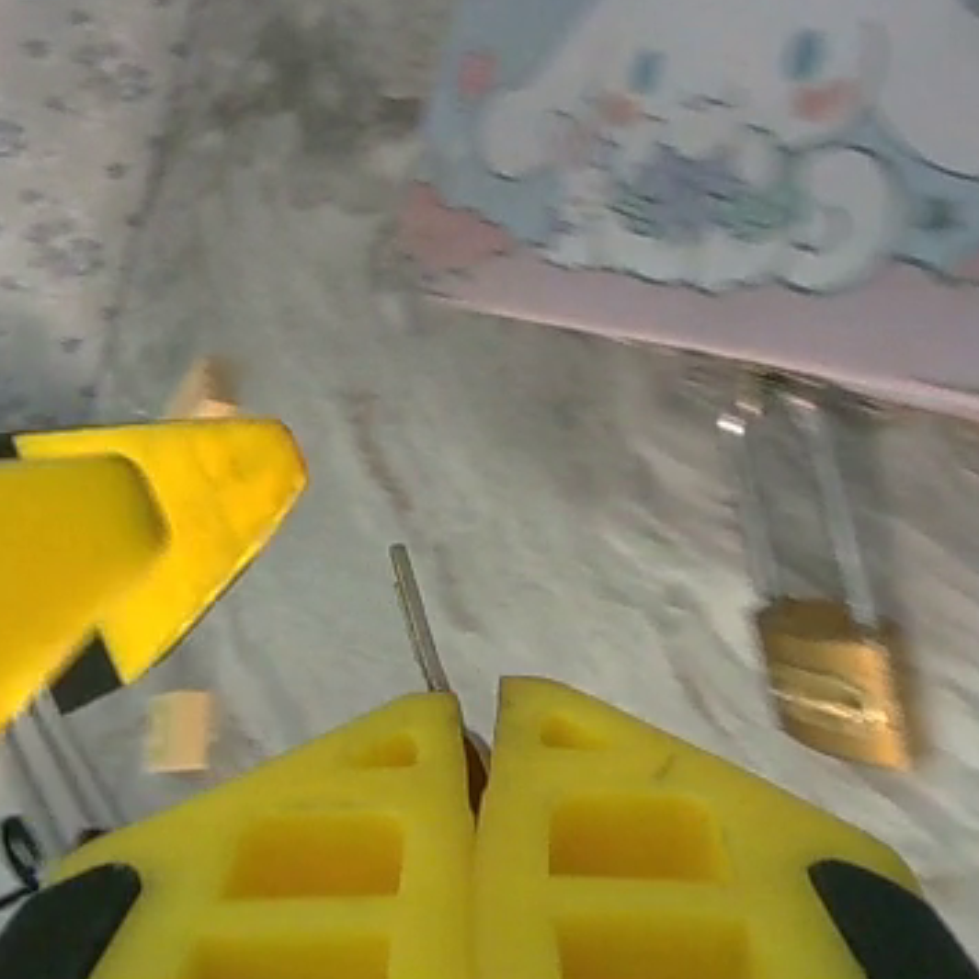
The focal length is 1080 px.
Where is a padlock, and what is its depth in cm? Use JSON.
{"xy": [834, 652], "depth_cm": 19.2}
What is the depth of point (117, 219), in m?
0.701
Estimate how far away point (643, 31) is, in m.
0.189
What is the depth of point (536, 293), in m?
0.199
